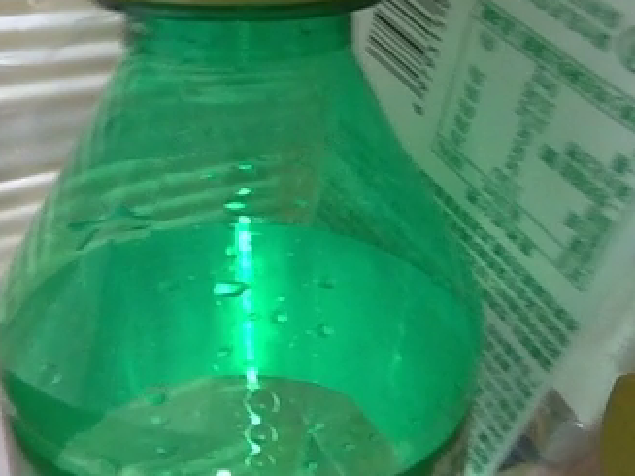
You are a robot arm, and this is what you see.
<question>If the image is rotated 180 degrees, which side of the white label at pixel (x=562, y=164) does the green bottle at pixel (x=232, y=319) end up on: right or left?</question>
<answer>right</answer>
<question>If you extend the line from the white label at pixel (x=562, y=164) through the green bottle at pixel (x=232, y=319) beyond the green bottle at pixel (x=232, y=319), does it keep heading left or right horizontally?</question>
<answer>left</answer>
